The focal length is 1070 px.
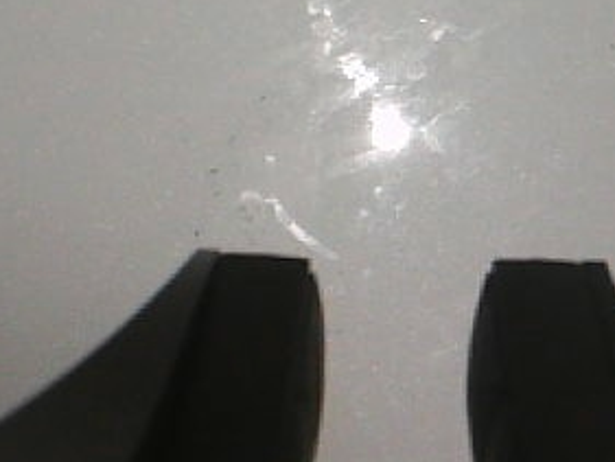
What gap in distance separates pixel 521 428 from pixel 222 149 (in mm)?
256

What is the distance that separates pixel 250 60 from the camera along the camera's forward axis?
13.77 inches

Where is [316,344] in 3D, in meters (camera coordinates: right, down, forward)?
(0.001, 0.011, 0.109)

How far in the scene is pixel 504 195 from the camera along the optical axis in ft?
1.04

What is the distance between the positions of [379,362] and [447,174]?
61 mm

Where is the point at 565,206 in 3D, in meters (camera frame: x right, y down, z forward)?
(0.076, -0.007, 0.313)

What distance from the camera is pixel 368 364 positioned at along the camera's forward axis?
30.2 centimetres

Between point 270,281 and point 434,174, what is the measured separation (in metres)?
0.22

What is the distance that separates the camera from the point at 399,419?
294 millimetres

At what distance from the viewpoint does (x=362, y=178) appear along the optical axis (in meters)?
0.33

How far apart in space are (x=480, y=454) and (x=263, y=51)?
0.26 m

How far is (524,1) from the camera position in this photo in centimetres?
34.5

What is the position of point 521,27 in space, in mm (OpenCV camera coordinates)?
(70, -66, 341)

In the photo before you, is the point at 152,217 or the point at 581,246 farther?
the point at 152,217

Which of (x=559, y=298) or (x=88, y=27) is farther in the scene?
(x=88, y=27)

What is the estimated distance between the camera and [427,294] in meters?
0.31

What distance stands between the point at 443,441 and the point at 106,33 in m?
0.17

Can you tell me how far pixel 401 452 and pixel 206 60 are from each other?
0.14m

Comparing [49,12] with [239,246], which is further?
[49,12]

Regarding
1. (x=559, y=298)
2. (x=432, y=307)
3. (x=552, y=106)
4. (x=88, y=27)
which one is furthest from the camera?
(x=88, y=27)

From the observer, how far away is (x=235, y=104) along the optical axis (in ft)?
1.13

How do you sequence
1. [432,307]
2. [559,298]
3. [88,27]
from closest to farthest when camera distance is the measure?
[559,298] → [432,307] → [88,27]

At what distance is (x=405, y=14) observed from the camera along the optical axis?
34.9 cm
